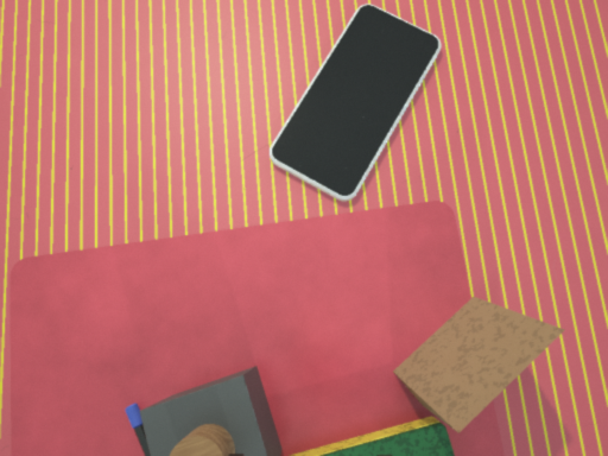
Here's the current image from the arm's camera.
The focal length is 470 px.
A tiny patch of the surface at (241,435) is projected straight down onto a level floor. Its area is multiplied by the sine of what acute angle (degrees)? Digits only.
90
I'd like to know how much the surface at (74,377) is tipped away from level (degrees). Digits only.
0
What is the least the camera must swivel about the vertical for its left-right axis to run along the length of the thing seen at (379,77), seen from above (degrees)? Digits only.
60
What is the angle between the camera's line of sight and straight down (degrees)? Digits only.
12
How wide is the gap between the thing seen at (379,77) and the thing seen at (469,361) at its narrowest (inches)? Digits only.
4.2
